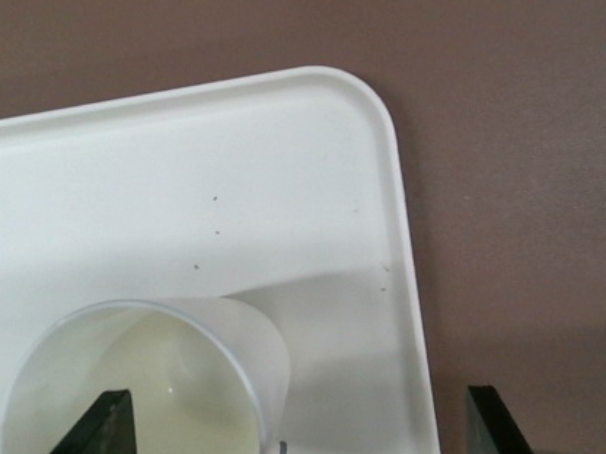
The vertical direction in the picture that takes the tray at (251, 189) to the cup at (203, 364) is down.
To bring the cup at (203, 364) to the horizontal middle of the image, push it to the right.
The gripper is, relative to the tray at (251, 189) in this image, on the right.
